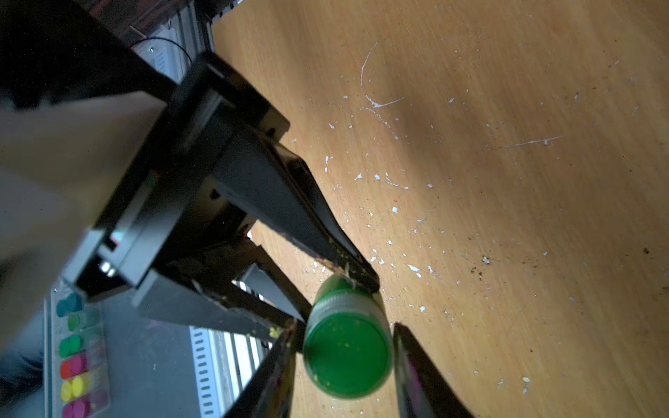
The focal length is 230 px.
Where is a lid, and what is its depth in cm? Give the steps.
Location: (347, 357)
Edges: (304, 346), (391, 346)
Size in the image = 391 - 304 = 87 px
Real size ≈ 3.1 cm
Distance from the camera = focal length × real size / size in the image = 230 × 3.1 / 87 = 8.2 cm
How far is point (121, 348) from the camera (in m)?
0.445
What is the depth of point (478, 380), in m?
0.257
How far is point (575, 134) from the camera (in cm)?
25.3
